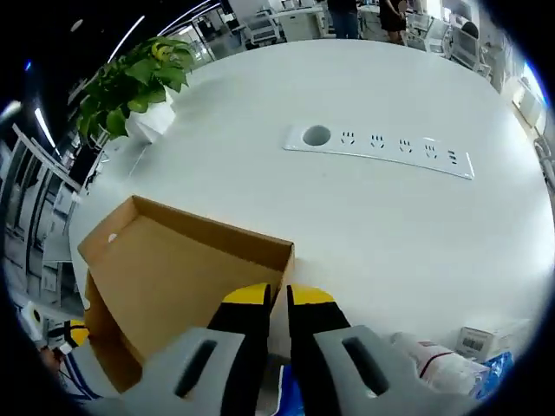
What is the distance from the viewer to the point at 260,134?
27.9 centimetres

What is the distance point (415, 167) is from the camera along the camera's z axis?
18.0cm

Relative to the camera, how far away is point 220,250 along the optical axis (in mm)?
196

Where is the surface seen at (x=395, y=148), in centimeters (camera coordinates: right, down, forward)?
(15.7, -7.5, 19.9)

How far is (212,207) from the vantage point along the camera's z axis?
24.3cm

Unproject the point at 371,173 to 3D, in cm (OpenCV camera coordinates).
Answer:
(11.2, -3.7, 19.6)

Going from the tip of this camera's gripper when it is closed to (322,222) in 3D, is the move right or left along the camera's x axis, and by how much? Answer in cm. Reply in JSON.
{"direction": "right", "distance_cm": 3.6}

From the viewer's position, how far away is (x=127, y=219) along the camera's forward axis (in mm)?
253

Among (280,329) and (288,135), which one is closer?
(280,329)

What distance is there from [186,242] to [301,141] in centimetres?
21.0

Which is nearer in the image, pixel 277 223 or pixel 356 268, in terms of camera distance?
pixel 356 268

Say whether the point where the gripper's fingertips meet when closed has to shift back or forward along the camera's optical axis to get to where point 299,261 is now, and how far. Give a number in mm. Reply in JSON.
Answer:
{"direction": "forward", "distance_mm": 52}

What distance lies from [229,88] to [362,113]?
35.7 centimetres

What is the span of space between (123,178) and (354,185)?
1.974ft

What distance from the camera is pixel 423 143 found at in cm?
18.8

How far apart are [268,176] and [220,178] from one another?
7.7cm

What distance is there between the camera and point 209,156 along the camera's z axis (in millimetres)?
295

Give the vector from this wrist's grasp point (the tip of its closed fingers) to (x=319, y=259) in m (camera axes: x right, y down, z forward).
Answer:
(0.031, -0.001, 0.047)

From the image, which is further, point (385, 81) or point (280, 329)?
point (385, 81)

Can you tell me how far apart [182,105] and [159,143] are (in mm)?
178

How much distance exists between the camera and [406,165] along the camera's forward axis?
0.608 ft

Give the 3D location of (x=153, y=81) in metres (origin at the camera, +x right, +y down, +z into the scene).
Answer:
(-0.284, -0.283, 0.270)

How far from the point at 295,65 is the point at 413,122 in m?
0.339

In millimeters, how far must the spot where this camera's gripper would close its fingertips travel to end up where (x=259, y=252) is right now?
45

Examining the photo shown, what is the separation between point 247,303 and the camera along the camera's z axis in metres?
0.084
